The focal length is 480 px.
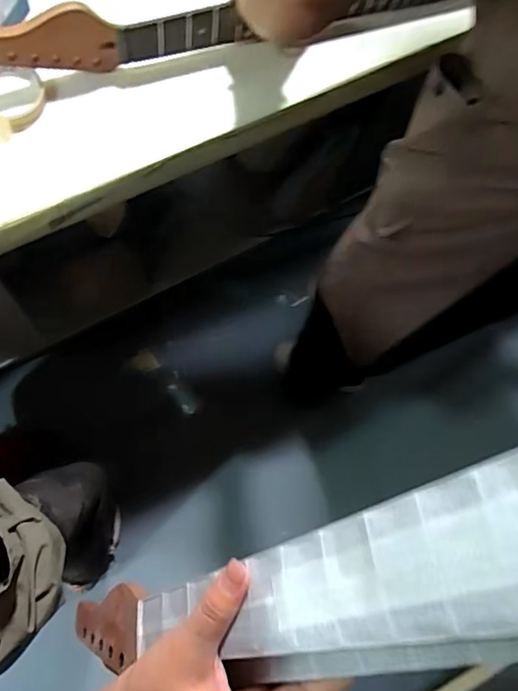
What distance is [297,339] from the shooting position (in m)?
1.362

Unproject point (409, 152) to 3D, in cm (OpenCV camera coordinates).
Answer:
(16.4, -21.7, 62.7)

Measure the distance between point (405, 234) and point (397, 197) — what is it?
45mm

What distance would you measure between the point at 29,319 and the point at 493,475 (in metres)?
1.040

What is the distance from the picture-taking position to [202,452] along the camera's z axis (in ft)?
4.084

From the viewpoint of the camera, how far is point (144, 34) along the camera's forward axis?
59.3 centimetres

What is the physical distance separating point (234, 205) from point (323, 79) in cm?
52.6

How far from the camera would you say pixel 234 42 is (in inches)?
25.63

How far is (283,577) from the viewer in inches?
8.68

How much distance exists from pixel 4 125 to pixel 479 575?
643 mm

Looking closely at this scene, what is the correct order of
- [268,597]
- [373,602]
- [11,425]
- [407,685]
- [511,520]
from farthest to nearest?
1. [11,425]
2. [407,685]
3. [268,597]
4. [373,602]
5. [511,520]

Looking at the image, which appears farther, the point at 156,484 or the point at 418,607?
the point at 156,484

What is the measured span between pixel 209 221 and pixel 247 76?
523 mm

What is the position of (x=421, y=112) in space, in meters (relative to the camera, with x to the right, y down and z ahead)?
(0.169, -0.249, 0.604)

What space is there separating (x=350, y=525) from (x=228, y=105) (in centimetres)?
59.5

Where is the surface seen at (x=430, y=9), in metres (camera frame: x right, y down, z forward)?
(0.210, -0.428, 0.733)

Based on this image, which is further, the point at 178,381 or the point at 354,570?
the point at 178,381

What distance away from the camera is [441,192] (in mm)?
610

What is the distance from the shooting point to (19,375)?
1192mm

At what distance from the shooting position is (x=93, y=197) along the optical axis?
1.893ft

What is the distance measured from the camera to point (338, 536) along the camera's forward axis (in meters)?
0.204

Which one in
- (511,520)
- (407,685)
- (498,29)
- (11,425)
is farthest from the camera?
(11,425)

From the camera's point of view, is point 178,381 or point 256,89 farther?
point 178,381
